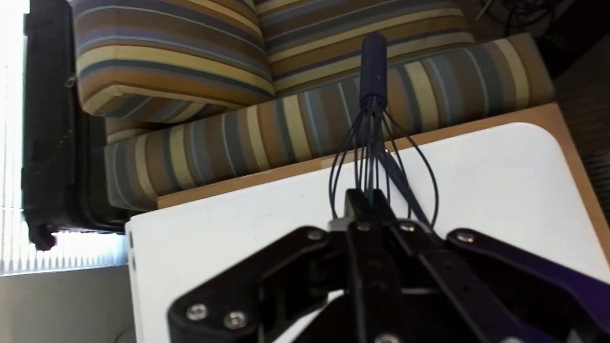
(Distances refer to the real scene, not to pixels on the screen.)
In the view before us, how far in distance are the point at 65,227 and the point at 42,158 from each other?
172 millimetres

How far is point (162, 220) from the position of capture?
1.730 feet

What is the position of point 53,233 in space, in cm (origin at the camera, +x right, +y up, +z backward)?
(-62.5, -15.1, -86.9)

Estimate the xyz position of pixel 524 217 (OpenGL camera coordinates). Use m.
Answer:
(0.272, -0.055, -0.435)

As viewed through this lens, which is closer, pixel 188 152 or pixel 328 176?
pixel 328 176

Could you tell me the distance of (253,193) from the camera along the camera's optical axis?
50.9 centimetres

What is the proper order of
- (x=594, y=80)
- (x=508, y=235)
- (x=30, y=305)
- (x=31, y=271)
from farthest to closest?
(x=594, y=80)
(x=31, y=271)
(x=30, y=305)
(x=508, y=235)

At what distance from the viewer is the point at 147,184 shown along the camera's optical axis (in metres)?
0.595

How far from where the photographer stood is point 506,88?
52.1 centimetres

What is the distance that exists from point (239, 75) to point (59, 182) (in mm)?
503

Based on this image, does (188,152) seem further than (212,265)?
Yes

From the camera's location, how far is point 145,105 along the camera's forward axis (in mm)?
555

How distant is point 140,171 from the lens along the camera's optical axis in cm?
59.7

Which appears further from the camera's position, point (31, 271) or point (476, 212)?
point (31, 271)

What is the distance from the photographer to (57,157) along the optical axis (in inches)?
32.17

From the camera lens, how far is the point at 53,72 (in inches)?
33.78

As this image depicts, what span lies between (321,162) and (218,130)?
0.629ft

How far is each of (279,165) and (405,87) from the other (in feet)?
0.764

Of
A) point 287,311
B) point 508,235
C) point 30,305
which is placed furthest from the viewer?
point 30,305

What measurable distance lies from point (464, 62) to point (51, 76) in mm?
924

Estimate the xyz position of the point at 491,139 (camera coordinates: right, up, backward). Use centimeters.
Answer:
(24.5, 4.4, -46.1)

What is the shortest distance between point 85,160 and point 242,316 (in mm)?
879

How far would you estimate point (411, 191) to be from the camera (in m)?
0.456
